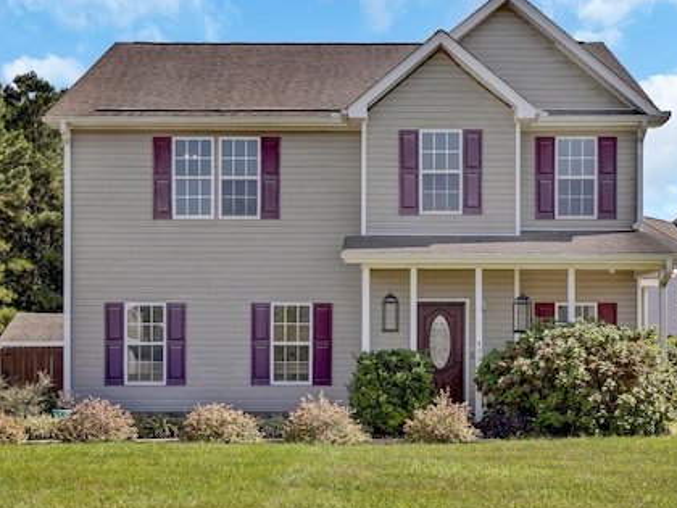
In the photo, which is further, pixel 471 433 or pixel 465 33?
pixel 465 33

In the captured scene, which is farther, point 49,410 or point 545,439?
point 49,410

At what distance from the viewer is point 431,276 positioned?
1648 cm

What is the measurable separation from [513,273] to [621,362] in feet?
11.4

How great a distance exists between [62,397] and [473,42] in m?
10.6

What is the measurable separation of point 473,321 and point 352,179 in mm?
3603

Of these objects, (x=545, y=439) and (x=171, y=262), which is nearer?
(x=545, y=439)

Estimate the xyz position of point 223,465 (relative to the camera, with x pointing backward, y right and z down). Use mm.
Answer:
(-10438, -1395, 2559)

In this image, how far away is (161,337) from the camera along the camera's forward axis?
1681cm

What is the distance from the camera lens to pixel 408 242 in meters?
15.8

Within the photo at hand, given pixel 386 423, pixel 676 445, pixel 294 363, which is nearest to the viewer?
pixel 676 445

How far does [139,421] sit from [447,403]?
5.52 metres

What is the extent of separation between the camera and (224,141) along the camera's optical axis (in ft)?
55.5

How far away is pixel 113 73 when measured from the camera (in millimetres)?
18479

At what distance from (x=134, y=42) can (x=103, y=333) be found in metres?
7.11

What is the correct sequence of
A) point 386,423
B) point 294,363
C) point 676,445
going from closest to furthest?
point 676,445
point 386,423
point 294,363

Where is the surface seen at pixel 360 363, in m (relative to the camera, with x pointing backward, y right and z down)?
(-14.65, 0.37, 1.87)

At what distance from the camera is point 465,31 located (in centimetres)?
1695

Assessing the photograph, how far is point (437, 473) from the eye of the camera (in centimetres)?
974

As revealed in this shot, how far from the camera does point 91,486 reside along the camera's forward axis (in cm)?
920

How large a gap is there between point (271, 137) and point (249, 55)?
3421mm

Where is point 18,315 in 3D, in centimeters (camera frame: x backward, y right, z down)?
(-2812, -1038, 199)

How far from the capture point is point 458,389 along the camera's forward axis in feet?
53.5
